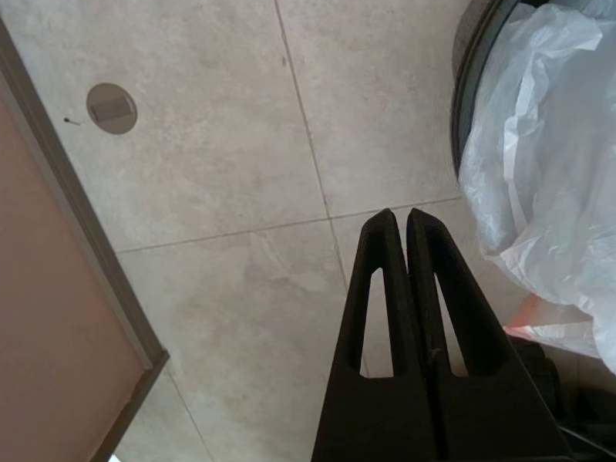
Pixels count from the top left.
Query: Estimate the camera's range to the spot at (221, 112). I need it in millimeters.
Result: 620 mm.
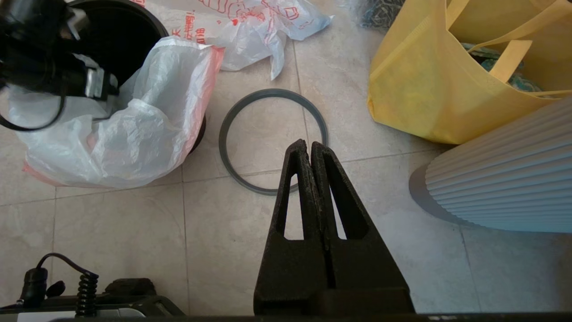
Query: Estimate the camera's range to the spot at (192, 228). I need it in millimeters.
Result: 650 mm.
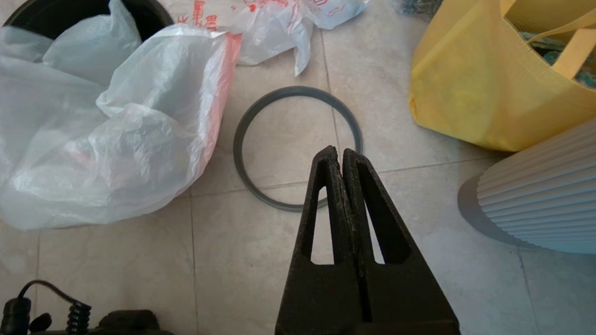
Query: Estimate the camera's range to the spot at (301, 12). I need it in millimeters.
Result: 656 mm.
